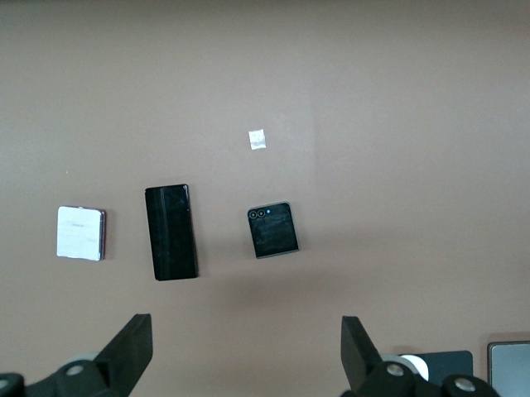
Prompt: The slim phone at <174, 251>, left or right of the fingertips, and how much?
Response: Best guess: 14.3 cm to the left.

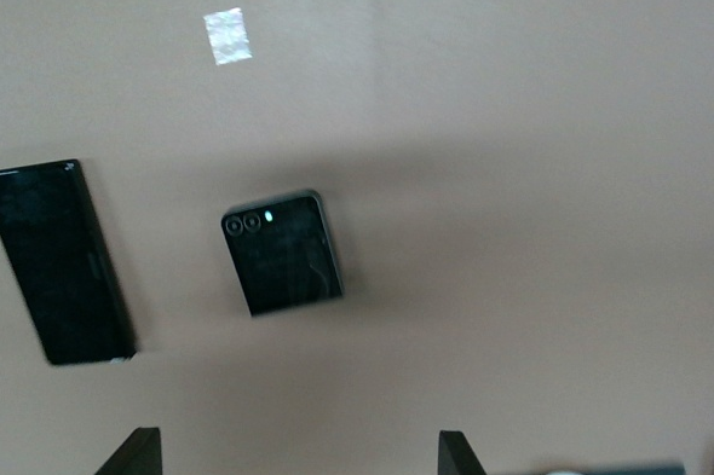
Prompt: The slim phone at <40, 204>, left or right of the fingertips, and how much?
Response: Best guess: 19.5 cm to the left.

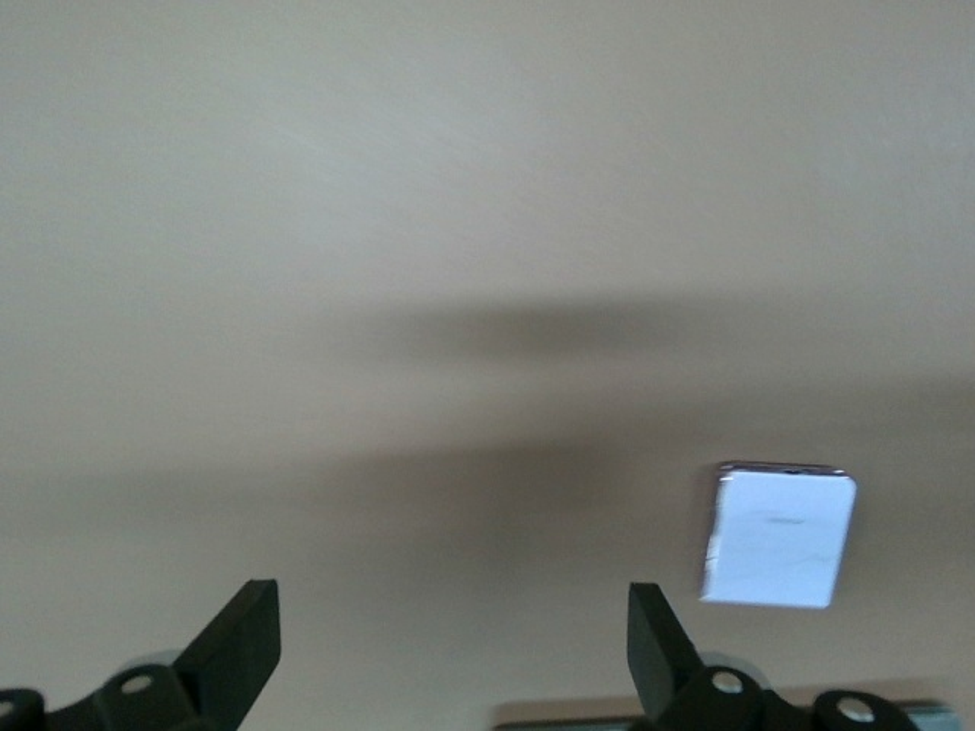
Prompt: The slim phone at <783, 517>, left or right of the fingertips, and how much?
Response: Best guess: 17.7 cm to the right.

